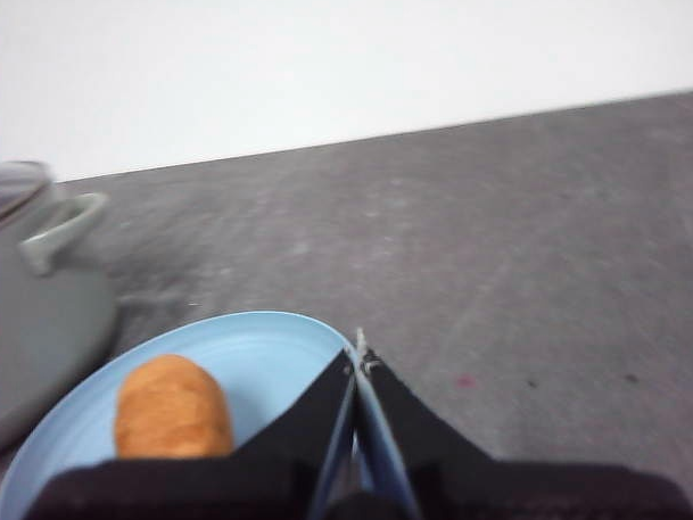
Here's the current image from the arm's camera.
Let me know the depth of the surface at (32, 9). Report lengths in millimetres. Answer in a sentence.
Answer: I'd say 764 mm.
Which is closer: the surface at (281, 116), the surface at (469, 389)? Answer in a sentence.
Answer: The surface at (469, 389) is closest.
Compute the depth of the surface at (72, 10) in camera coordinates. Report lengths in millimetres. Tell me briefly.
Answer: 757 mm, roughly.
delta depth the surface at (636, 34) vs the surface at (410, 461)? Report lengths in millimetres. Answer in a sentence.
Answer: The surface at (636, 34) sits 570 mm further back.
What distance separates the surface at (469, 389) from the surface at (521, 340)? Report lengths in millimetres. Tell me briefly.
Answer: roughly 53 mm
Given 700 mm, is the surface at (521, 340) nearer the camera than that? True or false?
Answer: True.
